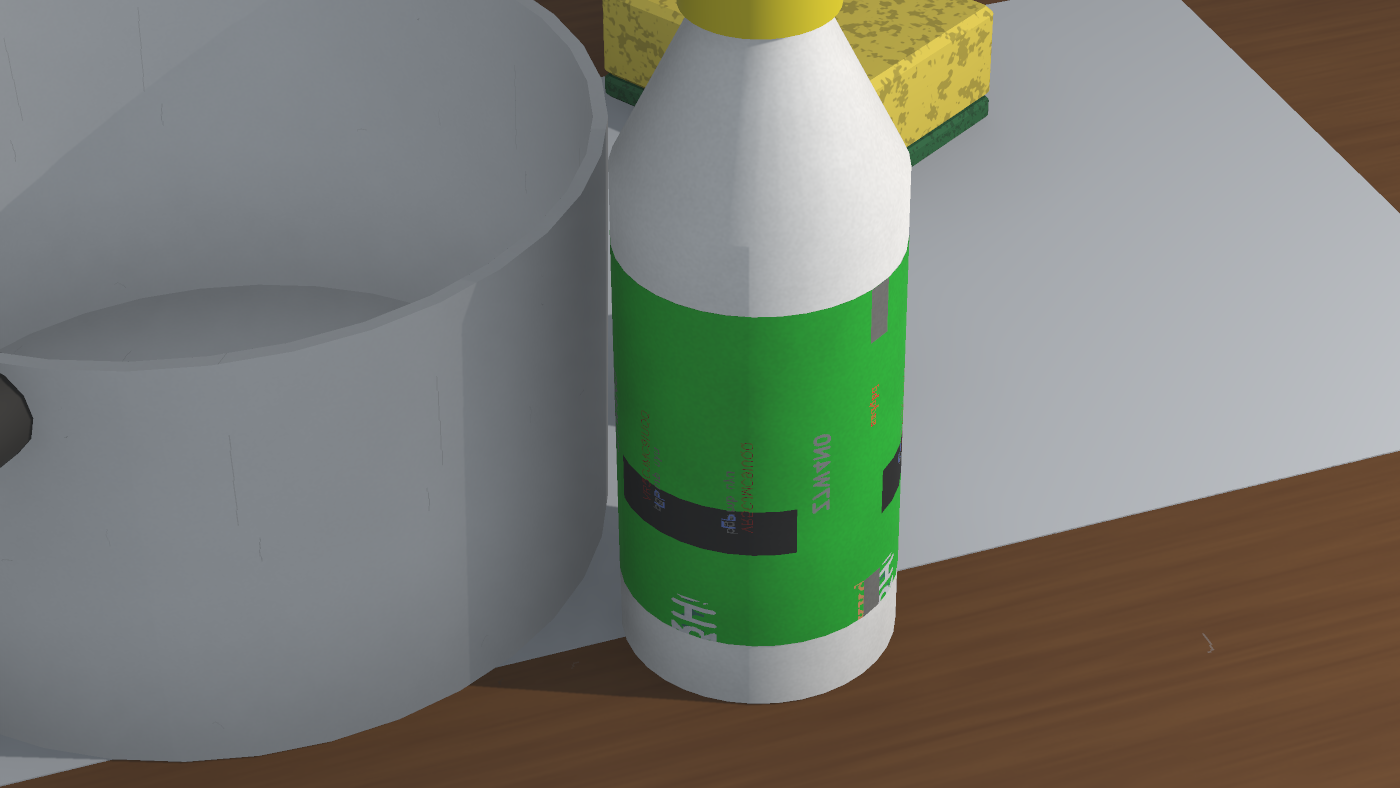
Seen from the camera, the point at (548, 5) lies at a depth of 85.5 cm.
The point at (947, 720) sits 61.5 cm from the camera.
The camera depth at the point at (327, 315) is 72.5 cm.
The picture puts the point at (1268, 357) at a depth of 71.5 cm.
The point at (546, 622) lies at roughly 63.9 cm from the camera.
